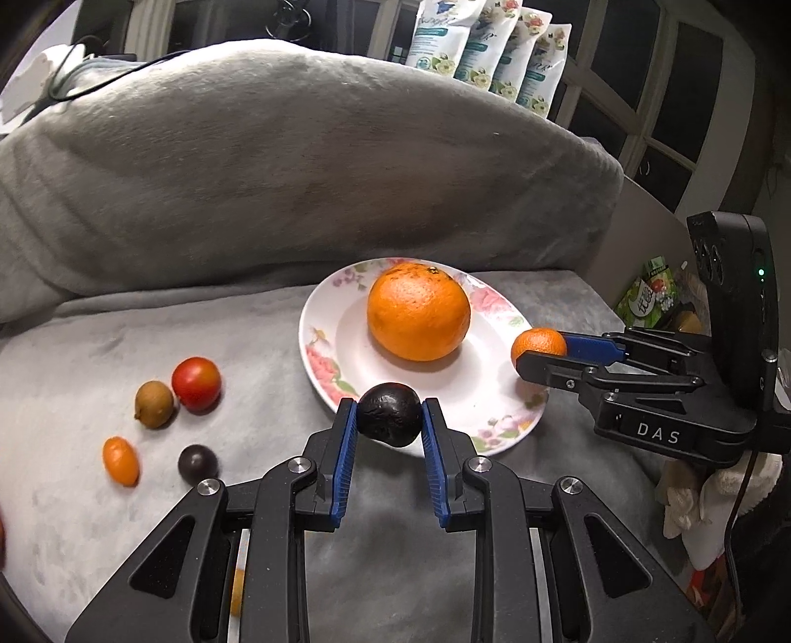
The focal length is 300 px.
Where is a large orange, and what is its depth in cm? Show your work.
Location: (417, 311)
Endpoints: (373, 283), (461, 342)
Size in pixels = √((461 − 373)² + (342 − 283)²) = 106 px
Physical size ≈ 7.0 cm
Distance from the camera = focal length × physical size / size in pixels = 300 × 7.0 / 106 = 19.8 cm
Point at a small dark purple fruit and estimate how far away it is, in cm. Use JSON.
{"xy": [198, 465], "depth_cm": 12.2}
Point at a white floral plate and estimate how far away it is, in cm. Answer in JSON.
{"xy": [316, 356], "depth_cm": 17.5}
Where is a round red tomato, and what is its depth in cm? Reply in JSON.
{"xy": [196, 384], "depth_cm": 14.8}
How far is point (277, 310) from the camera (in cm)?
23.0
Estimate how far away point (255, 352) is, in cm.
19.8
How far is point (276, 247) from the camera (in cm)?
22.1
